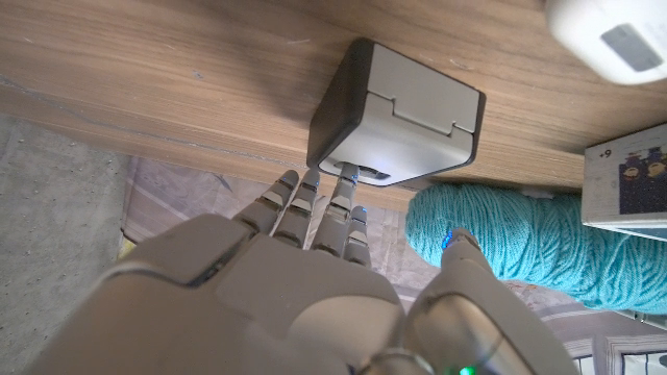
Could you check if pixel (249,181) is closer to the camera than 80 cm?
Yes
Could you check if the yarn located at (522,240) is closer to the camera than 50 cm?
Yes
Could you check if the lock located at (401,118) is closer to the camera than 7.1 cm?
No
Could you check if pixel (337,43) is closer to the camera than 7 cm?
No
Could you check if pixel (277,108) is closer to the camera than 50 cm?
Yes
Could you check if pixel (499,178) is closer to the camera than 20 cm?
No
